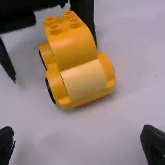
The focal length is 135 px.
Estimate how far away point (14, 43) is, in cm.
23.2
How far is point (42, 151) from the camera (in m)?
0.108
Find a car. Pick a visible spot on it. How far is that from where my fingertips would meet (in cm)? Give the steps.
Where the fingertips would meet: at (78, 133), depth ≈ 9.5 cm
Car: at (73, 51), depth ≈ 10.3 cm
Ahead = object depth − fingertip depth = 10.3 − 9.5 = 0.8 cm
Right of the fingertips ≈ -0.3 cm
Down from the fingertips ≈ -5.9 cm
Distance = √(ahead² + right² + down²) = √(0.8² + (-0.3)² + (-5.9)²) = 6.0 cm
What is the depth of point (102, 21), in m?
0.223
